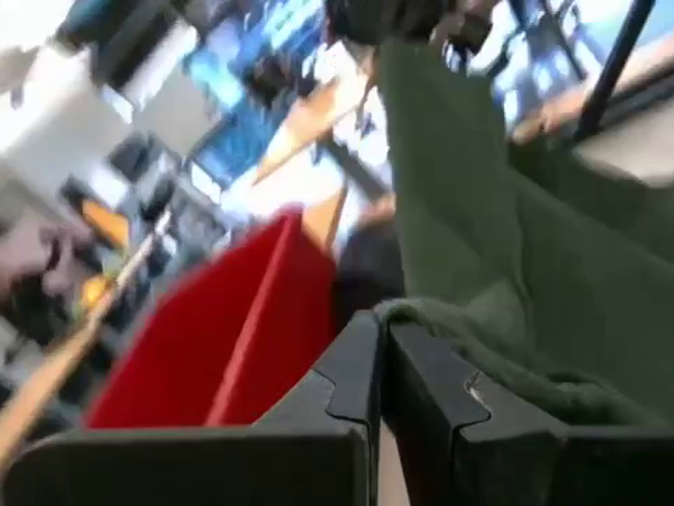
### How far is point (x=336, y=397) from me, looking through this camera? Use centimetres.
6.6

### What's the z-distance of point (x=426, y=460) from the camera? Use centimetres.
7.1

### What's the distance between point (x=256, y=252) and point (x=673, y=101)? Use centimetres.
69.7

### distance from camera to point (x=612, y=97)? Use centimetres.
72.3

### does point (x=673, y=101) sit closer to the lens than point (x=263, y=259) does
Yep

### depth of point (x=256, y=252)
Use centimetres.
83.6

